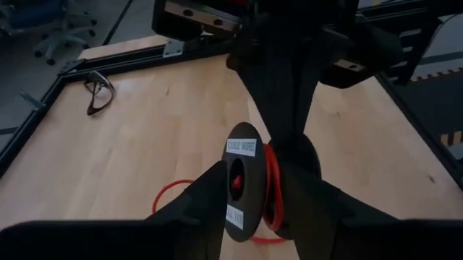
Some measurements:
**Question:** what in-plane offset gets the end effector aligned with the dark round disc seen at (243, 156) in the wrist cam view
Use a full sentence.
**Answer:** To aim the arm at the dark round disc seen at (243, 156), jog it 0.005 m left and 0.001 m up.

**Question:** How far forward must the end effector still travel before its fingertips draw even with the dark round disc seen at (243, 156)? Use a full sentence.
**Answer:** The forward offset of the dark round disc seen at (243, 156) from the gripper's fingertips along the approach axis is 0.016 m.

